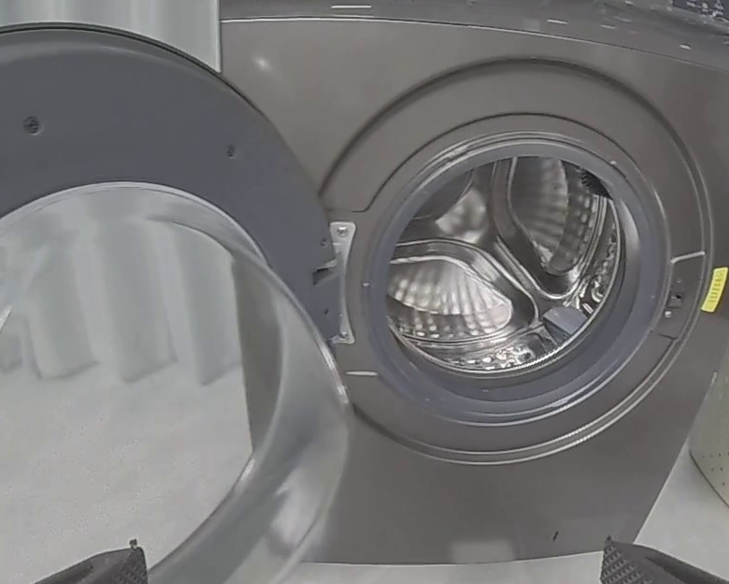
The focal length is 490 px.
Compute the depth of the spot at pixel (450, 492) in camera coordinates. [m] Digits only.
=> 0.603
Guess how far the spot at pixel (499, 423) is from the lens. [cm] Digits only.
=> 56.2
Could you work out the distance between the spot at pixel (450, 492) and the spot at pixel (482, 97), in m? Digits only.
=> 0.478
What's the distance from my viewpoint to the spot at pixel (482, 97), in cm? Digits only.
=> 42.0
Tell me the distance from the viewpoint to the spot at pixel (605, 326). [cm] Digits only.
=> 55.9
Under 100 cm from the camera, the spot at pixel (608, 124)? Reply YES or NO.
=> YES
